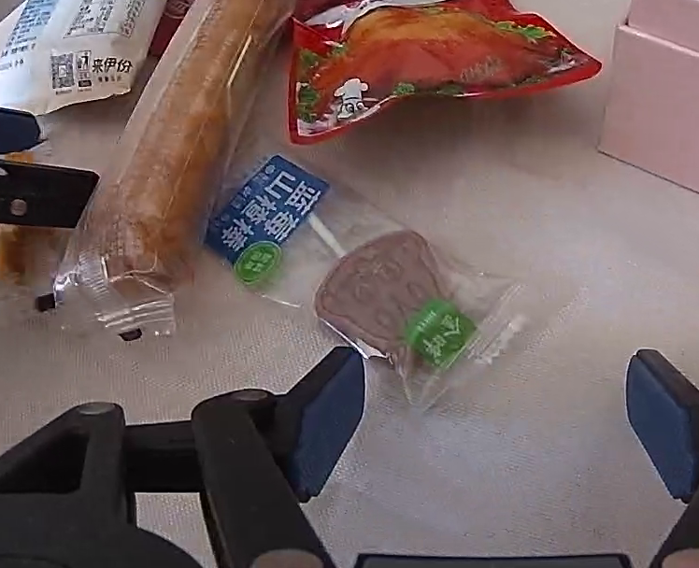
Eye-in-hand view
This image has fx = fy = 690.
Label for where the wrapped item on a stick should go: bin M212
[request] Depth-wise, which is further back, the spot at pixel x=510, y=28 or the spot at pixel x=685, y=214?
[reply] The spot at pixel x=510, y=28, I'd say.
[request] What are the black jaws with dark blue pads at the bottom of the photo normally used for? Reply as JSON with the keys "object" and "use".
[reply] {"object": "gripper jaws", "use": "gripping and picking up things"}
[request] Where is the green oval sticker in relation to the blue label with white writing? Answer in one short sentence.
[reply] The green oval sticker is at the lower corner of the blue label.
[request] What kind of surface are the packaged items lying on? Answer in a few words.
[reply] A whitish, cloth-like surface
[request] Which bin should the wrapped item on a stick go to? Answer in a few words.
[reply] Bin M212
